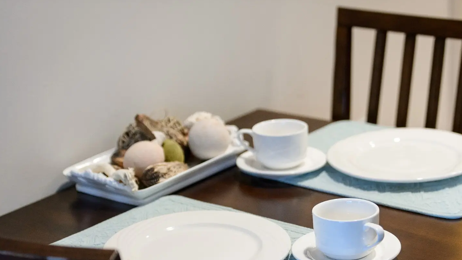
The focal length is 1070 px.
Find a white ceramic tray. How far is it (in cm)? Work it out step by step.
Pixel: (155, 189)
Opposite edges: (75, 186), (236, 163)
Span in the image = √((236 - 75)² + (186 - 163)²) = 163 px
True span ≈ 28.0 cm
Depth = focal length · true span / span in the image = 1070 · 28.0 / 163 = 183.8 cm
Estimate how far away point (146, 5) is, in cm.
206.0
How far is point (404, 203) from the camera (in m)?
1.710
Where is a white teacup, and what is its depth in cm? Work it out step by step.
Pixel: (346, 228)
Opposite edges: (313, 225), (384, 231)
Span in the image = √((384 - 313)² + (231 - 225)²) = 71 px
True span ≈ 9.9 cm
Depth = focal length · true span / span in the image = 1070 · 9.9 / 71 = 149.2 cm
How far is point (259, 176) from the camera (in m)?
1.877
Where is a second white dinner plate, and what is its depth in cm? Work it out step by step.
Pixel: (200, 247)
Opposite edges: (104, 247), (290, 243)
Span in the image = √((290 - 104)² + (247 - 243)²) = 186 px
True span ≈ 27.3 cm
Depth = focal length · true span / span in the image = 1070 · 27.3 / 186 = 157.0 cm
